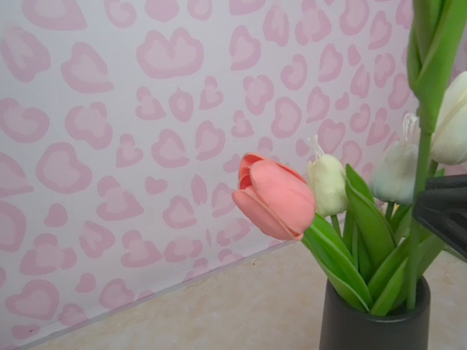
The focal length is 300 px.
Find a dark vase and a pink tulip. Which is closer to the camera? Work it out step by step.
Dark vase: at (370, 348), depth ≈ 20.0 cm
Pink tulip: at (275, 198), depth ≈ 14.4 cm
Compare the depths: 14.4 < 20.0
Closer to the camera: pink tulip
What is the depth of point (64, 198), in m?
0.461
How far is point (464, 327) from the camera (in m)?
0.424
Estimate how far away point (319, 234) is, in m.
0.186
